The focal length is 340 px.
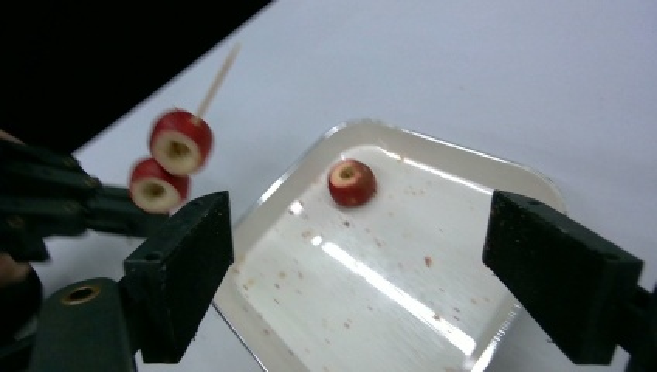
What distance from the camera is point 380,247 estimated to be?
0.183 m

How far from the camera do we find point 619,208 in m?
0.155

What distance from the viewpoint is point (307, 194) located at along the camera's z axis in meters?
0.230

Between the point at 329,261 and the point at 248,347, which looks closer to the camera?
the point at 248,347

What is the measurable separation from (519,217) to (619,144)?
140mm

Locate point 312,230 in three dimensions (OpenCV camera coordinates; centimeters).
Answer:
(-1.0, 2.8, 20.9)

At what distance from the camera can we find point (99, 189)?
0.628 feet

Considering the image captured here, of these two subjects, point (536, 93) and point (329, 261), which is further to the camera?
point (536, 93)

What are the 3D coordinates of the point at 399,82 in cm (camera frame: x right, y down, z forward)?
(5.8, -8.4, 27.6)

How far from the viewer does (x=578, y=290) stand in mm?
66

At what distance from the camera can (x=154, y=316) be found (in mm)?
65

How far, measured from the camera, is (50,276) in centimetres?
28.6

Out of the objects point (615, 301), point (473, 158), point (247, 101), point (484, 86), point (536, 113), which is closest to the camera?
point (615, 301)

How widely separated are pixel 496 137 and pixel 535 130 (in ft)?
0.068

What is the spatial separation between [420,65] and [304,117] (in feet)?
0.350

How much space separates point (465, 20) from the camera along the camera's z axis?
29.7 cm

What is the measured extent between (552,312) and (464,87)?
0.204 meters
